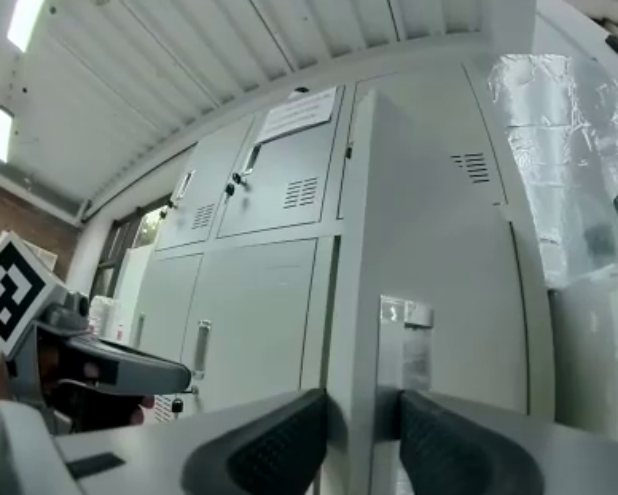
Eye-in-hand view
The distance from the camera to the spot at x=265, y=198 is 49.5 centimetres.
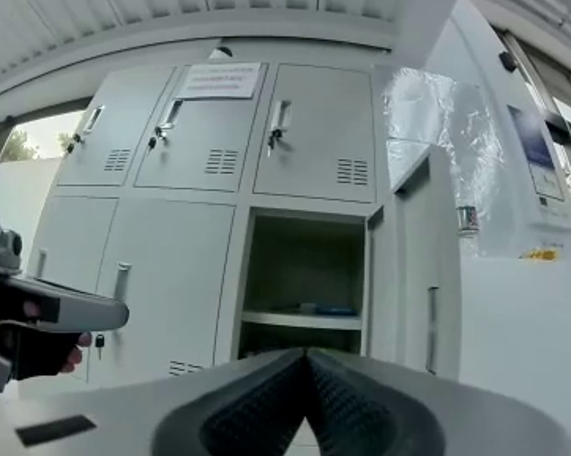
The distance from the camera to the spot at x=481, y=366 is 29.2 centimetres.
